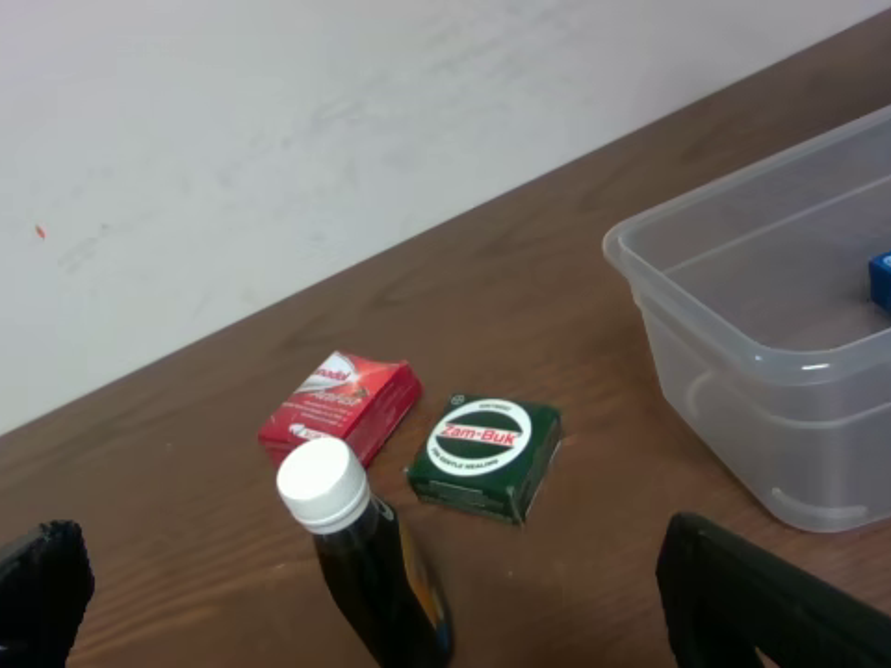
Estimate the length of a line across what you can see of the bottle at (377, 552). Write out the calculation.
Physical span: about 3.4 cm
Edge pixels: (327, 581), (406, 536)
Span in the image = sqrt((406 - 327)^2 + (581 - 536)^2) = 91 px
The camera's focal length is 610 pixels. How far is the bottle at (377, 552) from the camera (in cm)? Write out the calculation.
Distance from the camera = focal length * physical span / span in the image = 610 * 3.4 / 91 = 22.8 cm
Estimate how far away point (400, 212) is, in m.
0.628
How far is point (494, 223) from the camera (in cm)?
58.4
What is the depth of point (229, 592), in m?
0.340
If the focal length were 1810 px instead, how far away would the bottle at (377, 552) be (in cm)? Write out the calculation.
Distance from the camera = focal length * physical span / span in the image = 1810 * 3.4 / 91 = 67.6 cm
